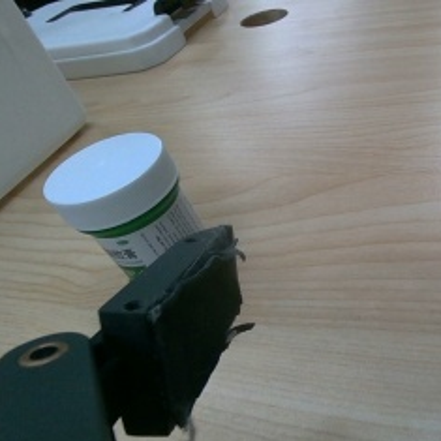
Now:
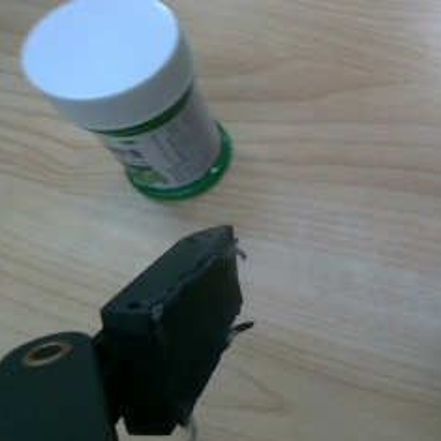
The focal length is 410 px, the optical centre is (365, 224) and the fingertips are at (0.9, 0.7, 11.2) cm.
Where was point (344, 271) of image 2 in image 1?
[319, 340]
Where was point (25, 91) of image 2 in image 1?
[62, 235]
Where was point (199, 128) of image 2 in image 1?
[186, 228]
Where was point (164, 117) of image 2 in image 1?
[151, 214]
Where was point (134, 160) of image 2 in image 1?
[129, 261]
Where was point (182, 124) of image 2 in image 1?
[169, 224]
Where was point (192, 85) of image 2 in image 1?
[177, 188]
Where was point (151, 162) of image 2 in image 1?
[143, 261]
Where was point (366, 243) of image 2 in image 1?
[341, 312]
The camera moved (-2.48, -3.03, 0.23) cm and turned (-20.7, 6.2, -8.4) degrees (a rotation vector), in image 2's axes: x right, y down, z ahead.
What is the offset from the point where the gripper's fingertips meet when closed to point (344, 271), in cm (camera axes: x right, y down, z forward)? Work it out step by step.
In image 1: (319, 340)
Lens distortion: small
Without the rotation = (319, 340) rotated by (20.7, -6.2, 8.4) degrees = (270, 179)
Parallax in y = 179 - 271 = -92 px
Pixels from centre = 179 - 224 = -45 px
Depth = (focal length * move down - pixels from centre * move ahead) / parallax = (410 * (-3.03) - (-45) * 0.23) / (-92) = (-1242.3 - (-10.35)) / (-92) = -1231.95 / (-92) = 13.4 cm
Right of the camera = (x - centre x) * depth / focal length = (344 - 365) * 13.4 / 410 = -0.7 cm
Down from the camera = (y - centre y) * depth / focal length = (271 - 224) * 13.4 / 410 = 1.5 cm
From the fingertips = (right, down, depth) - fingertips = (-0.7, 1.5, 13.4) - (0.9, 0.7, 11.2) = (-1.6, 0.8, 2.2) cm
Would the fingertips close on that exact spot? no
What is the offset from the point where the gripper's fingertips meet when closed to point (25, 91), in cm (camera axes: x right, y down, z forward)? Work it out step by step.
In image 1: (62, 235)
Lens distortion: small
Without the rotation = (62, 235) rotated by (20.7, -6.2, 8.4) degrees = (-30, 17)
Parallax in y = 17 - 91 = -74 px
Pixels from centre = 17 - 224 = -207 px
Depth = (focal length * move down - pixels from centre * move ahead) / parallax = (410 * (-3.03) - (-207) * 0.23) / (-74) = (-1242.3 - (-47.61)) / (-74) = -1194.69 / (-74) = 16.1 cm
Right of the camera: about -13.5 cm
Down from the camera: about -5.3 cm
From the fingertips = (right, down, depth) - fingertips = (-13.5, -5.3, 16.1) - (0.9, 0.7, 11.2) = (-14.4, -6.0, 4.9) cm
Would the fingertips close on that exact spot? no
